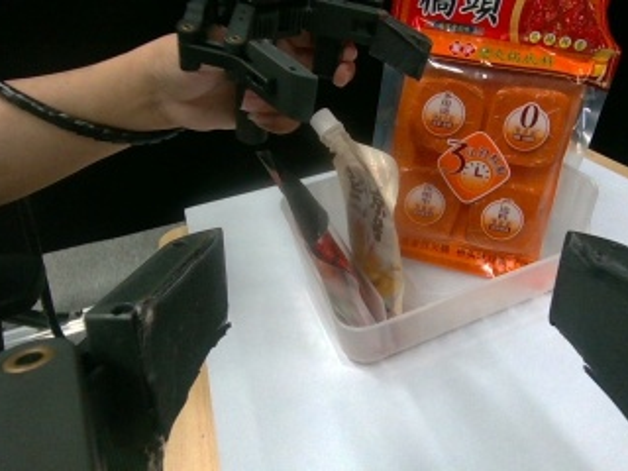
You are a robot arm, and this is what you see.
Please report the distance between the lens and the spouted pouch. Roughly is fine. 12 in.
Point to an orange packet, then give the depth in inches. x=481, y=187, 14 in
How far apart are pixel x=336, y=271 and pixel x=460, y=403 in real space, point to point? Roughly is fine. 5 in.
